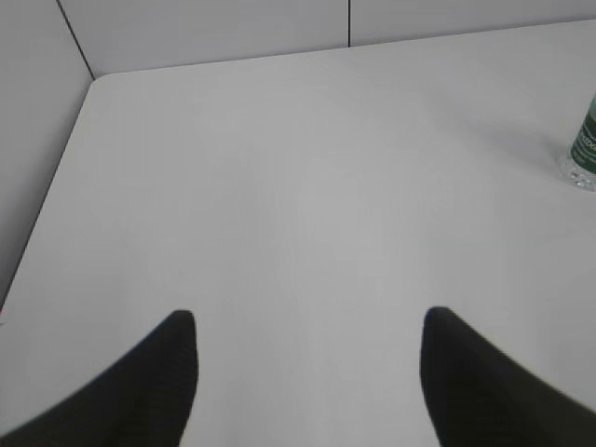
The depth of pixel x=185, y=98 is 65 cm.
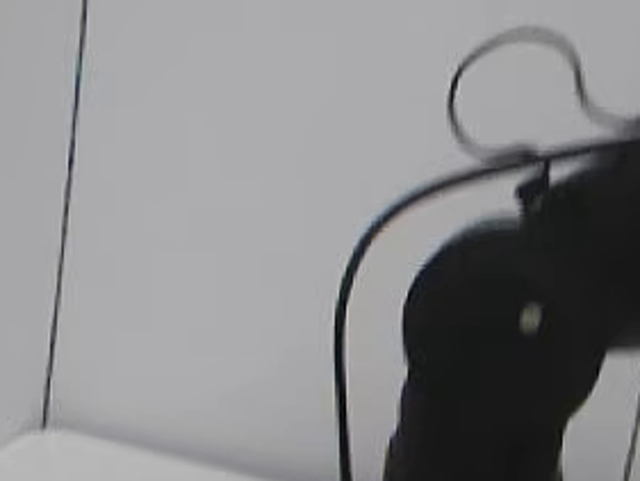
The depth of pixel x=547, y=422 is 31 cm.
